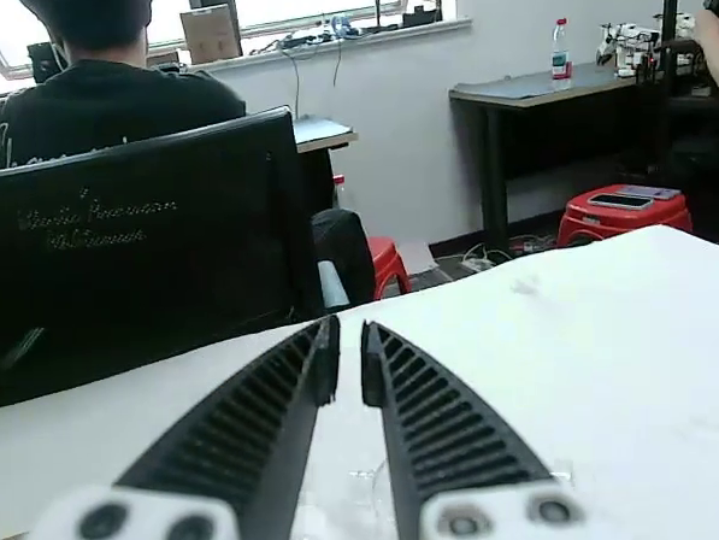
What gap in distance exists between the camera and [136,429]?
415 millimetres

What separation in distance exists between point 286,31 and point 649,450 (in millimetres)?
1970

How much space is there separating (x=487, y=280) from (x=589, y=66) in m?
1.801

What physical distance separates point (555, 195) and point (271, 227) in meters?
1.807

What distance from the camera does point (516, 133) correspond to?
1.995 m

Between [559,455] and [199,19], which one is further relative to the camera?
[199,19]

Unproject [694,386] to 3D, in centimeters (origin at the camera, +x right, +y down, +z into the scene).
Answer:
(20.1, 7.0, 33.3)

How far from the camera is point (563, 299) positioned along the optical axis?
0.454 meters

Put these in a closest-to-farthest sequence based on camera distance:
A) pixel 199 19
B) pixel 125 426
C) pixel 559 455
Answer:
1. pixel 559 455
2. pixel 125 426
3. pixel 199 19

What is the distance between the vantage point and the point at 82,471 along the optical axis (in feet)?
1.256

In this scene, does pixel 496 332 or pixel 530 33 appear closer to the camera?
pixel 496 332

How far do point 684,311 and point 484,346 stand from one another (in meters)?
0.147

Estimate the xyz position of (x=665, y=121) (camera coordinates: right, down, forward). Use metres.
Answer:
(0.908, -0.442, 1.634)

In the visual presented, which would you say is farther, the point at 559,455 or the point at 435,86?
the point at 435,86

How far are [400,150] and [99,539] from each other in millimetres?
2093

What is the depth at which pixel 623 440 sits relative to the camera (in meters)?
0.306

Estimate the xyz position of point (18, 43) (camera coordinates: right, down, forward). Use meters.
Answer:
(-1.111, -0.737, 1.766)

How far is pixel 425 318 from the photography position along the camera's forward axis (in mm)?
471

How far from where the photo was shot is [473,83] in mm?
2076

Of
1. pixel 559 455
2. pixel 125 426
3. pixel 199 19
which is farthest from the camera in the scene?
pixel 199 19

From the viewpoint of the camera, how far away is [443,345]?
1.402 ft

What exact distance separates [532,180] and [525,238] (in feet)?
0.746

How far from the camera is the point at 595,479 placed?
286mm
